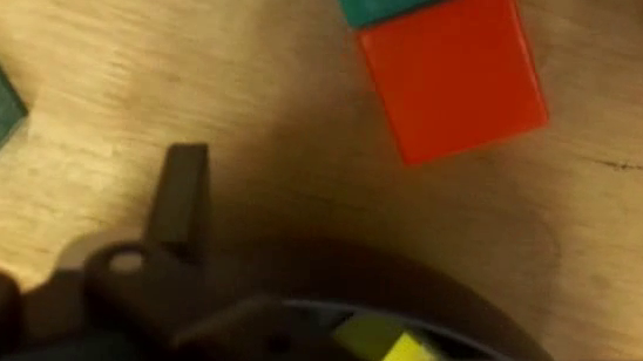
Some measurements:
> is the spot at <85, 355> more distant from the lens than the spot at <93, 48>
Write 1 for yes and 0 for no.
0
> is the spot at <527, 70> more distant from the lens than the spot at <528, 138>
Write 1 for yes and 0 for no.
0
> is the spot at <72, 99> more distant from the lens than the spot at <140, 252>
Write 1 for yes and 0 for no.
1
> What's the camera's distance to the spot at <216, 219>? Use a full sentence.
The distance between the camera and the spot at <216, 219> comes out to 0.250 meters.
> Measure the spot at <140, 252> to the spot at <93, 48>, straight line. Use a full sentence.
The straight-line distance between the spot at <140, 252> and the spot at <93, 48> is 0.125 meters.
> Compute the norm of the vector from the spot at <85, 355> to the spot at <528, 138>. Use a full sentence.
From the spot at <85, 355> to the spot at <528, 138> it is 0.154 meters.
